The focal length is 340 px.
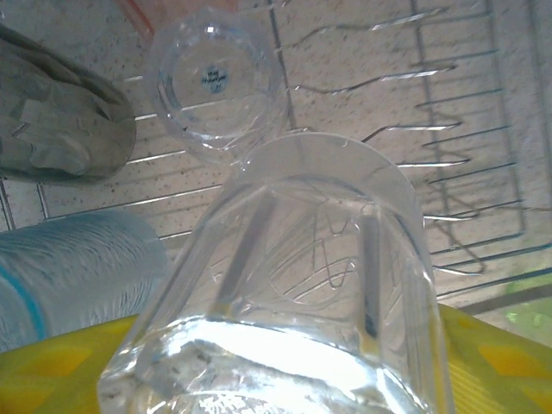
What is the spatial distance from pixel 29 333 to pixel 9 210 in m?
0.203

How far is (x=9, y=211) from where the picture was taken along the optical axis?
0.870ft

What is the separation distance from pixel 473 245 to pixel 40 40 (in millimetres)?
395

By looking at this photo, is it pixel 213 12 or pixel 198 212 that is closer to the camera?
pixel 213 12

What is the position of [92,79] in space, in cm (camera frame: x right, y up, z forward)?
(-11.1, 7.7, 20.2)

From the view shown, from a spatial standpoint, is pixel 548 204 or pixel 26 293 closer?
pixel 26 293

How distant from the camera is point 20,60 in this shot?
140 mm

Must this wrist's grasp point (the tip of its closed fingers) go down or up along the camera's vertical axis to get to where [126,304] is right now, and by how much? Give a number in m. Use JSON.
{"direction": "down", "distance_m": 0.019}

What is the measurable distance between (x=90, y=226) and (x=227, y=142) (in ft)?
0.300

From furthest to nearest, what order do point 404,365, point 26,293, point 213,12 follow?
point 213,12, point 26,293, point 404,365

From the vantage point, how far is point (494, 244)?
0.298 m

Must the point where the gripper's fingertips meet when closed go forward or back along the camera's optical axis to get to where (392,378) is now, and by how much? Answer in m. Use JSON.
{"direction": "back", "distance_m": 0.034}

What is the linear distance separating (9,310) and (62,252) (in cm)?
3.4

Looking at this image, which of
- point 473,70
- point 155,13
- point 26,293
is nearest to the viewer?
point 26,293

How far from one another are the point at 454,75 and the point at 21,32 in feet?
1.154

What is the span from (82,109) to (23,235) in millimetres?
77

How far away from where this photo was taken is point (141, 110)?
0.268 m

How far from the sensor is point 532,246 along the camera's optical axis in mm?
300

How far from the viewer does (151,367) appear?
6.2 centimetres

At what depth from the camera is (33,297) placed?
0.115 m

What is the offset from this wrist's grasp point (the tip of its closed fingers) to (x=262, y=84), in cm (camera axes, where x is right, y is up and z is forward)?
(-0.8, 9.3, 6.9)

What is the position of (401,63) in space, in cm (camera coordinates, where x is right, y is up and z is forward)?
(10.6, 12.1, 28.1)

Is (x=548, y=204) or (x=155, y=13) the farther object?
(x=548, y=204)

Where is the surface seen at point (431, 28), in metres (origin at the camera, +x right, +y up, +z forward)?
(0.132, 0.150, 0.281)

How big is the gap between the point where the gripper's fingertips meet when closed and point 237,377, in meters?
0.035

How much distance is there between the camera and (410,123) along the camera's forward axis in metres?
0.285

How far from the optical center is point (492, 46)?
286 millimetres
